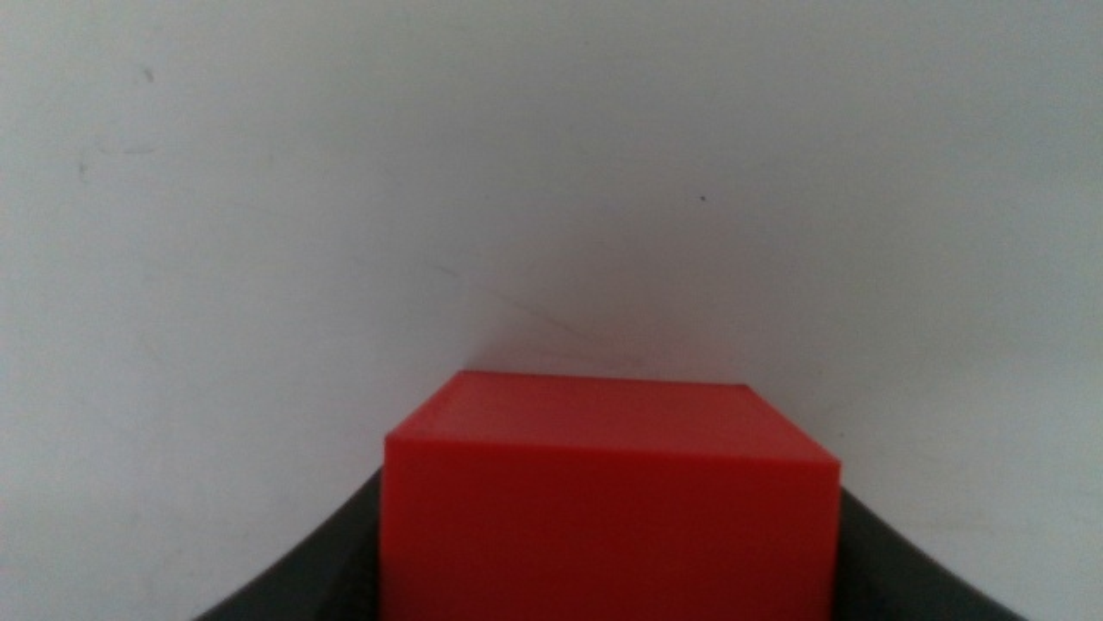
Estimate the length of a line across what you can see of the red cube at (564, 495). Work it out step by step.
Physical size: about 5.3 cm
Opposite edges: (381, 495), (840, 495)
Size in pixels = 840 - 381 = 459 px
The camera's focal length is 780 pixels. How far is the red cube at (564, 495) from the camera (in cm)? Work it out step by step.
Depth = focal length * physical size / size in pixels = 780 * 5.3 / 459 = 9.0 cm
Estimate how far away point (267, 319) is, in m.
0.140
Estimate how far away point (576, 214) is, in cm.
13.6
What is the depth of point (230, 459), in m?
0.143
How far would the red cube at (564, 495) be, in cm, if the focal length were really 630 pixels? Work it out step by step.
Depth = focal length * physical size / size in pixels = 630 * 5.3 / 459 = 7.3 cm
